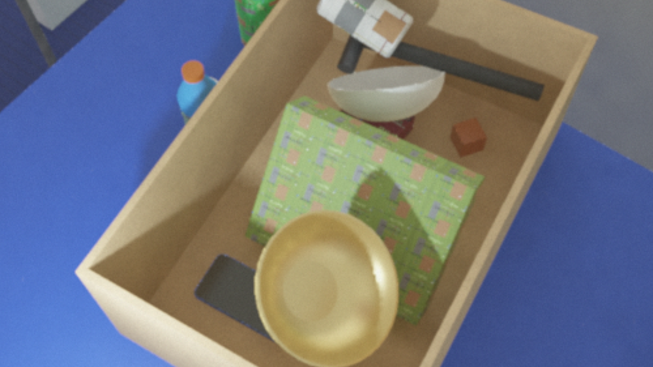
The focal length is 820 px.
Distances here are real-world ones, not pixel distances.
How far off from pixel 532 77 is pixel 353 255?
0.39 m

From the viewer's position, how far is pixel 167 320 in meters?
0.90

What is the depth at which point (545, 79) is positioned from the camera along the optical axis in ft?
3.89

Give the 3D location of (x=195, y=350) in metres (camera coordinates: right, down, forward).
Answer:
(-0.150, 0.191, 0.934)

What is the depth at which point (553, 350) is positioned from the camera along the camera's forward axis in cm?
110.9

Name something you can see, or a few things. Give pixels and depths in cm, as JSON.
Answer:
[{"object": "hammer", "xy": [445, 65], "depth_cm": 116.8}, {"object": "bowl", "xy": [387, 99], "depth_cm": 111.6}, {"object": "can", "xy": [363, 15], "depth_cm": 111.2}]

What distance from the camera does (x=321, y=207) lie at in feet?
3.58

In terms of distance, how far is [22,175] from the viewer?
1.25m

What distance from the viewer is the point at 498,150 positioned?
1.25 metres

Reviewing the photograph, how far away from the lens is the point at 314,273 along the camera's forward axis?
1.02 metres

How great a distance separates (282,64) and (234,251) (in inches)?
11.20

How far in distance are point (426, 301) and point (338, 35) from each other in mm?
498

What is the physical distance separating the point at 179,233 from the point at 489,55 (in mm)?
515

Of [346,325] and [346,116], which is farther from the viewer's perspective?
[346,116]

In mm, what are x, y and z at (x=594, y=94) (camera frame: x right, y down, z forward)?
(526, -175, 1638)

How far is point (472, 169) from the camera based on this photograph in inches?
48.79
